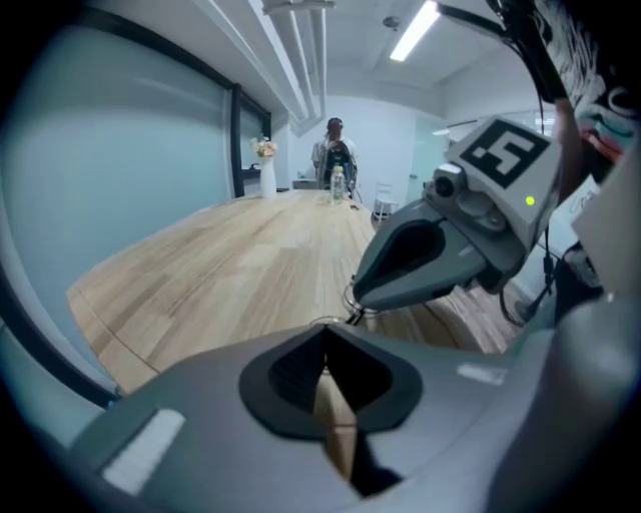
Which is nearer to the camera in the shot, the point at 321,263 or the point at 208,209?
the point at 321,263

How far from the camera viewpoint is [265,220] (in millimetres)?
439

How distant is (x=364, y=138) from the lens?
8.809ft

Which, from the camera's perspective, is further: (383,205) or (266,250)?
(383,205)

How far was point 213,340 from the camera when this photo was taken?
0.116 m

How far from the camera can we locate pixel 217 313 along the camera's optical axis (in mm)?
145

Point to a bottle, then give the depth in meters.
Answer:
(338,185), 0.676 meters

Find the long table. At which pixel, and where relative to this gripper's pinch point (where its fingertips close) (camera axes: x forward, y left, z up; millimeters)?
(231, 262), offset (129, 163, 36)

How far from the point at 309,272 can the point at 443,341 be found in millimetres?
188

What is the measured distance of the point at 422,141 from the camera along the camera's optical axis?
255.8 centimetres

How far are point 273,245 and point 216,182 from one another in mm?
1294

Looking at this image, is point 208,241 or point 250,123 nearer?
point 208,241

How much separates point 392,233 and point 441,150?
431.9 centimetres

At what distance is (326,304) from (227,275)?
0.154 metres

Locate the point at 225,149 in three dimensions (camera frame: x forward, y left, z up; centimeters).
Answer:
(111.1, 89.3, 95.6)

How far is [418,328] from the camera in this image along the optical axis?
0.135 m

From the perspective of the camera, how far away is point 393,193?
123.73 inches

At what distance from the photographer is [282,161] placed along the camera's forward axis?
6.804 feet

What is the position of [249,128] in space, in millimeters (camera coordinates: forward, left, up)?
(1428, 869, 1498)

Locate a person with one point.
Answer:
[333, 145]
